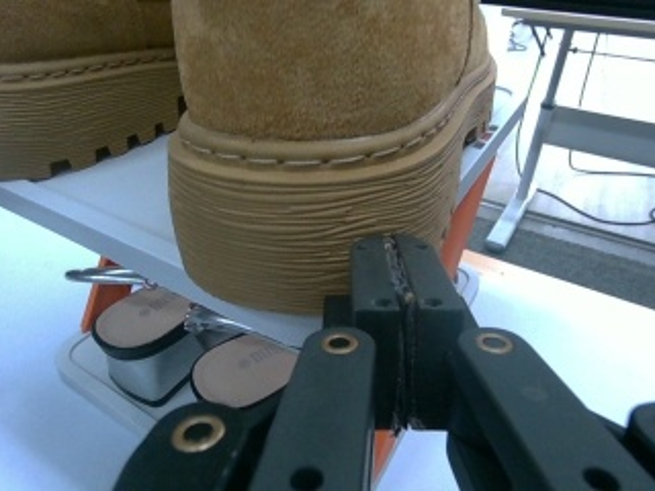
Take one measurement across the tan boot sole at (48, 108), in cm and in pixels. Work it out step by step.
Physical size ≈ 4.7 cm
Endpoints: (47, 63), (50, 177)
Apparent size = √((50 − 47)² + (177 − 63)²) = 114 px
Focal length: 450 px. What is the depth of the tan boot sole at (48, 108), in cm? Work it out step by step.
Distance from the camera = focal length × physical size / apparent size = 450 × 4.7 / 114 = 18.6 cm
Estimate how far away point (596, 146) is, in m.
1.522
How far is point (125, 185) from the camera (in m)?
0.192
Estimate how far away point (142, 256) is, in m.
0.150
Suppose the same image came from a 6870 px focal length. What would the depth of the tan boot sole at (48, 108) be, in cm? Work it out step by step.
Distance from the camera = focal length × physical size / apparent size = 6870 × 4.7 / 114 = 283.2 cm
